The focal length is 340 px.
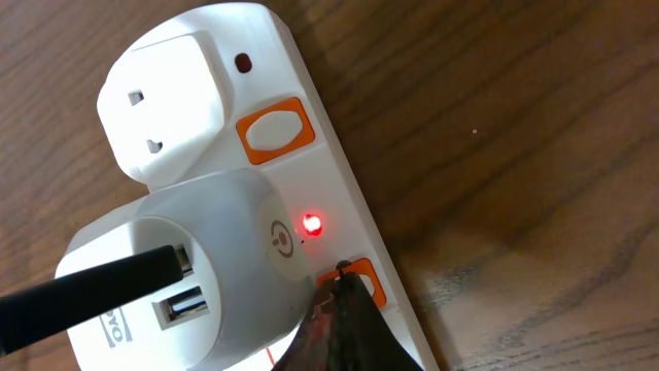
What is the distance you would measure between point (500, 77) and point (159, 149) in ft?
0.371

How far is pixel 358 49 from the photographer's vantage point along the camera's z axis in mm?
117

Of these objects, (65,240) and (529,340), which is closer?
(529,340)

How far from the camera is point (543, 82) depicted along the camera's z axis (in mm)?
101

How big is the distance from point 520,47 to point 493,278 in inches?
2.90

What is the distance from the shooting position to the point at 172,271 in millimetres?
69

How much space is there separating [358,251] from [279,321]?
1.34 inches

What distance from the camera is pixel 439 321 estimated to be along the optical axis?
11.5 cm

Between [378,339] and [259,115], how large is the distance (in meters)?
0.072

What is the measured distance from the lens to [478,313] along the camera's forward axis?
0.111m

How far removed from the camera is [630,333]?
3.88 inches

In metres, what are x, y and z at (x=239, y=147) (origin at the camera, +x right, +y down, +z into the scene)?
(-0.027, -0.011, 0.104)

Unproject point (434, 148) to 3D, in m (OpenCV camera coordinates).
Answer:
(0.036, -0.012, 0.112)

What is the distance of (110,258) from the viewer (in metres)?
0.080

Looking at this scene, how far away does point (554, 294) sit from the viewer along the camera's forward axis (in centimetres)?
10.4

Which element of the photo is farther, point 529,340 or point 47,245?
point 47,245

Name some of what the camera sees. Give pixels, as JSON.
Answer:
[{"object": "switch", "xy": [371, 291]}]

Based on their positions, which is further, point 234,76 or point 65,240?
point 65,240
